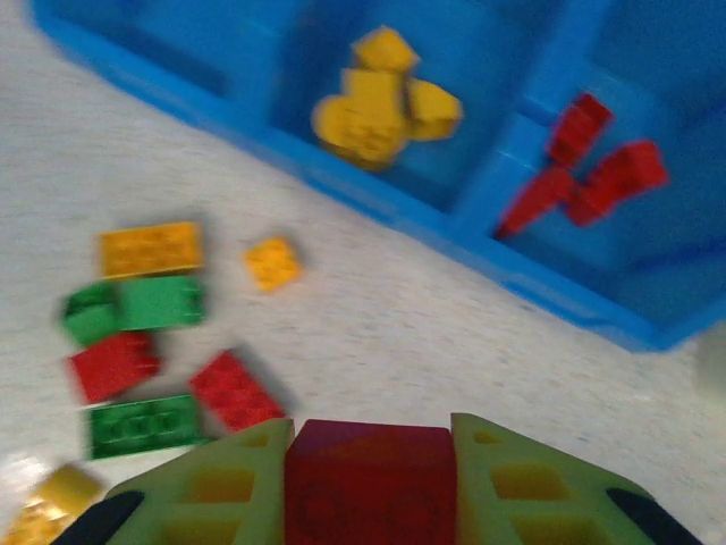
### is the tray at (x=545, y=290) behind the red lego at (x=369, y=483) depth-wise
Yes

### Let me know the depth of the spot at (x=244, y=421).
11 inches

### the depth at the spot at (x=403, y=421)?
12 inches

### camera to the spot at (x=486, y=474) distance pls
3 inches

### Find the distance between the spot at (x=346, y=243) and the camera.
13 inches

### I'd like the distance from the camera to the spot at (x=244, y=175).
13 inches

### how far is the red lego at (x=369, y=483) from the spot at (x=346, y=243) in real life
10 inches

